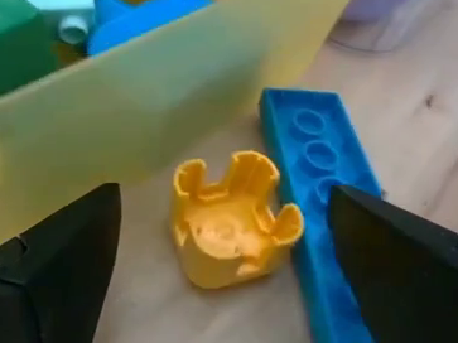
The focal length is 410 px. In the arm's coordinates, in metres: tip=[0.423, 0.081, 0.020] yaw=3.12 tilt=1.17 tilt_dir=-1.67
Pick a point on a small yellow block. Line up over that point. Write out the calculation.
Small yellow block: pixel (230, 217)
Where the gripper would land: (217, 236)
Offset right in the picture ≈ 0.004 m
Offset up in the picture ≈ 0.007 m
Picture right, in the arm's axes = (cos(yaw), sin(yaw)) = (cos(3.12), sin(3.12)) = (-1.000, 0.022)
Picture up, in the arm's axes = (-sin(yaw), cos(yaw)) = (-0.022, -1.000)
Move = offset right × picture right + offset up × picture up = 0.004 × (-1.000, 0.022) + 0.007 × (-0.022, -1.000) = (-0.004, -0.007) m
Target = tip + move = (0.423, 0.081) + (-0.004, -0.007) = (0.419, 0.074) m
Length of the move = √((-0.004)² + (-0.007)²) = 0.008 m
Already lined up (within 0.02 m)? 0.008 < 0.02, so yes
